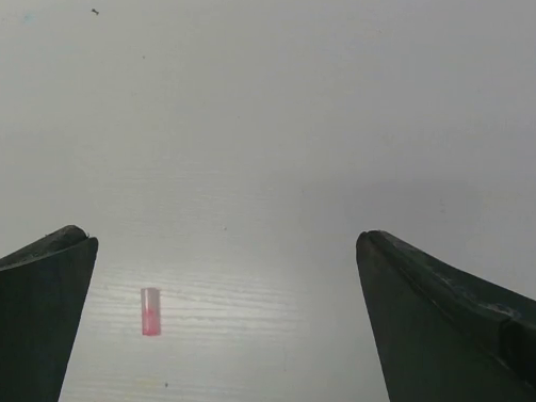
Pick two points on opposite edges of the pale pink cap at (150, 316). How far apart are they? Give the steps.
Physical size ≈ 3.9 cm
Opposite edges: (150, 288), (151, 335)
Size in the image = √((151 − 150)² + (335 − 288)²) = 47 px
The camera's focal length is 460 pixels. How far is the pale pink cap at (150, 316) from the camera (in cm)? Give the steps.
Depth = focal length × physical size ÷ size in the image = 460 × 3.9 ÷ 47 = 38.2 cm
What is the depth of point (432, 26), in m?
0.46
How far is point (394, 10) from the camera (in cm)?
46.9
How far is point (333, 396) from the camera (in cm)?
35.5
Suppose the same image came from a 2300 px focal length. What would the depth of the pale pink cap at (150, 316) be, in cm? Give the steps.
Depth = focal length × physical size ÷ size in the image = 2300 × 3.9 ÷ 47 = 190.9 cm
